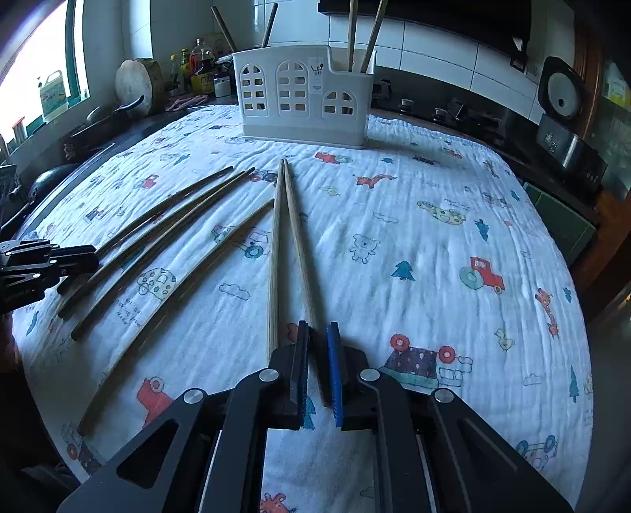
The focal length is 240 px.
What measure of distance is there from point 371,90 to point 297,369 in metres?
0.31

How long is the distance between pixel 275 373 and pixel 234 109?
61.9cm

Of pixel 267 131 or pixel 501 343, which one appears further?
pixel 267 131

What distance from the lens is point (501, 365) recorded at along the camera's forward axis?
4.35 inches

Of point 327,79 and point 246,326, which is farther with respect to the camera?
point 327,79

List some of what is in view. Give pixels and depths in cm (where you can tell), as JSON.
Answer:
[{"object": "rice cooker", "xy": [568, 146]}, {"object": "white utensil holder", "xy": [304, 103], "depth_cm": 26.2}, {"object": "light chopstick", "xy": [298, 237], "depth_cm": 17.3}]

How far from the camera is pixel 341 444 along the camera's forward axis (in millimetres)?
91

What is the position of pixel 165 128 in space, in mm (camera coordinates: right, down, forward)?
(-365, -343, 440)

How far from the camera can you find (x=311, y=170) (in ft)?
0.80

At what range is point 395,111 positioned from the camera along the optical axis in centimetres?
56.5

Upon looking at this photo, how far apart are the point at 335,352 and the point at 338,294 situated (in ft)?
0.18

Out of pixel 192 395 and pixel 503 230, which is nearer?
pixel 192 395

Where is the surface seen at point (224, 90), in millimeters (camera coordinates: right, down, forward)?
(-350, -693, 713)

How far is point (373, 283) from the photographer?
15.1 centimetres

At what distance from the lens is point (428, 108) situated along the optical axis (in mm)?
661

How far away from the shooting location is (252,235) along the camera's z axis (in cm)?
17.8

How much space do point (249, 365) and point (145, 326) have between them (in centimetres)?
7.3

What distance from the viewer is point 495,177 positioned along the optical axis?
11.37 inches
